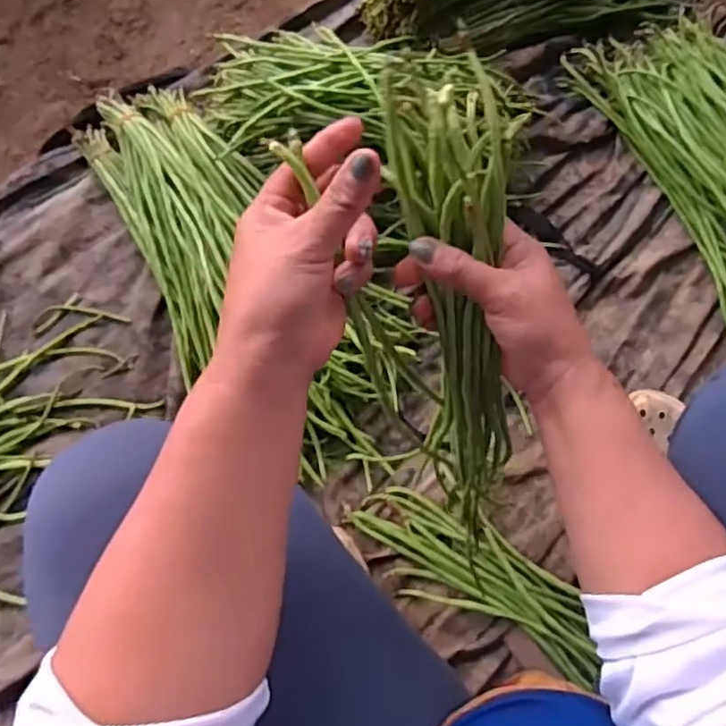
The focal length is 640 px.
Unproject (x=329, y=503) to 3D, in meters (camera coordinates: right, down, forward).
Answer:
(-0.032, 0.159, 0.786)

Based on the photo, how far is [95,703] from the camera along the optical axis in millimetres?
327

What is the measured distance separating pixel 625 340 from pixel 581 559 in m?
0.44

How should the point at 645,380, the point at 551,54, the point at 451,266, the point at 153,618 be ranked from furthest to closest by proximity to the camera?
the point at 551,54 → the point at 645,380 → the point at 451,266 → the point at 153,618

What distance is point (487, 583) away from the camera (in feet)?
2.42

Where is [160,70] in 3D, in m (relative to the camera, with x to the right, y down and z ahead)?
(-0.281, -0.418, 0.914)

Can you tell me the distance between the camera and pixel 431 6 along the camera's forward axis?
0.76m

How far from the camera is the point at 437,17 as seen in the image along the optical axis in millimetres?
770

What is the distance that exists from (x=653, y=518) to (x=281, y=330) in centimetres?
22.8

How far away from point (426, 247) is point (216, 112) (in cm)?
50.3

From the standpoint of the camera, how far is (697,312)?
0.76m

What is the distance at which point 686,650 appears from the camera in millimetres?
327

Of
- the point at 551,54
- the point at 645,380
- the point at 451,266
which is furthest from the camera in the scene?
the point at 551,54

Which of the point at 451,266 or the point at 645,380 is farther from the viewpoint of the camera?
the point at 645,380

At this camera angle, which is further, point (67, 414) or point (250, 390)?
point (67, 414)

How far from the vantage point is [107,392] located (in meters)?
0.82

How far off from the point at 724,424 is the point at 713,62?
2.127 feet

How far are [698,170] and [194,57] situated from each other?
713 millimetres

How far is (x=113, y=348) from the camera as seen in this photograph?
82.9 cm

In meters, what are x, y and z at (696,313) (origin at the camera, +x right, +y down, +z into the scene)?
(0.425, -0.063, 0.761)

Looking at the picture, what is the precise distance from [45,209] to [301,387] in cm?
65.4

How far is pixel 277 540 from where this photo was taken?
1.197 feet

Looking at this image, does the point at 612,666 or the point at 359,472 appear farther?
the point at 359,472
